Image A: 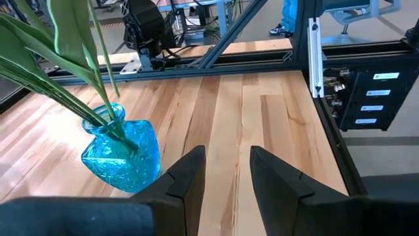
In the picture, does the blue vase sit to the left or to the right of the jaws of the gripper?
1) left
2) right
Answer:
1
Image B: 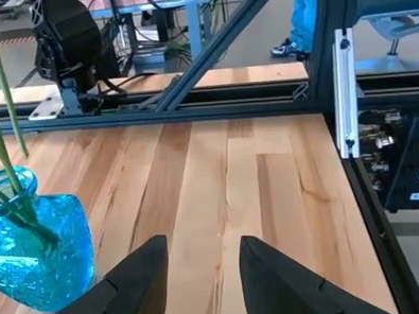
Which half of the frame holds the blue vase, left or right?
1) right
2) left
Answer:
2
